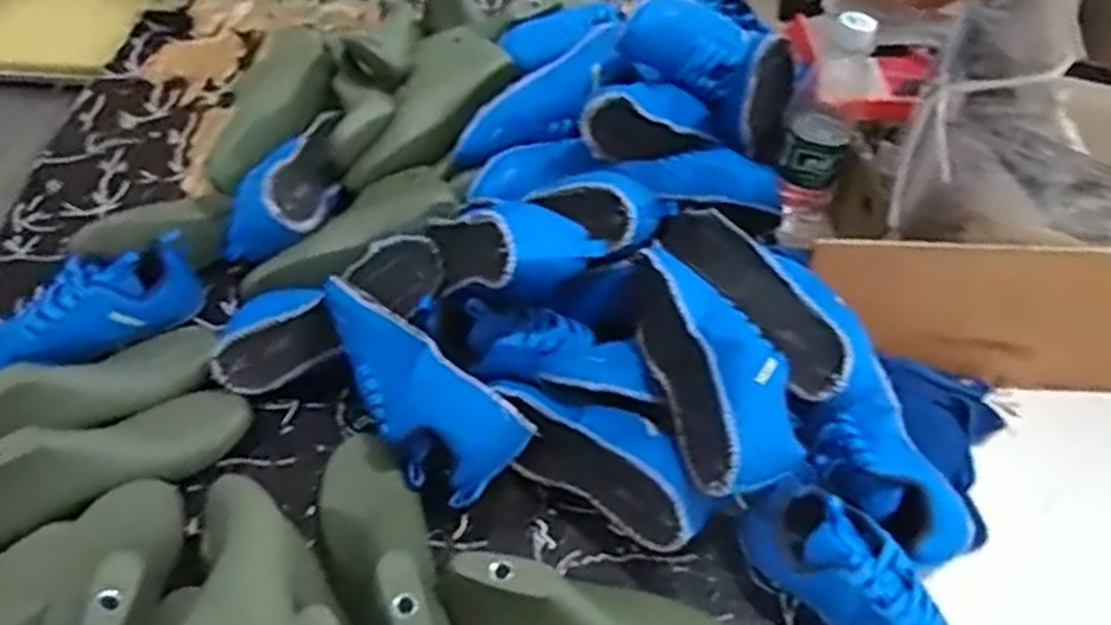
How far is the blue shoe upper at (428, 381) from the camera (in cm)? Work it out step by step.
Endpoints: (325, 288), (522, 452)
Physical span ≈ 19.6 cm
Apparent span = √((522 − 325)² + (452 − 288)²) = 256 px
Focal length ≈ 840 px
Distance from the camera = focal length × physical span / apparent span = 840 × 19.6 / 256 = 64.3 cm
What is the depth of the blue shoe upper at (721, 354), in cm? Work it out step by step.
Endpoints: (655, 242), (750, 492)
Physical span ≈ 19.8 cm
Apparent span = √((750 − 655)² + (492 − 242)²) = 267 px
Distance from the camera = focal length × physical span / apparent span = 840 × 19.8 / 267 = 62.3 cm
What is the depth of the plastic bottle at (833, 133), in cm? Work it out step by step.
Endpoints: (836, 14), (826, 238)
Physical span ≈ 22.1 cm
Apparent span = √((836 − 826)² + (238 − 14)²) = 224 px
Distance from the camera = focal length × physical span / apparent span = 840 × 22.1 / 224 = 82.9 cm
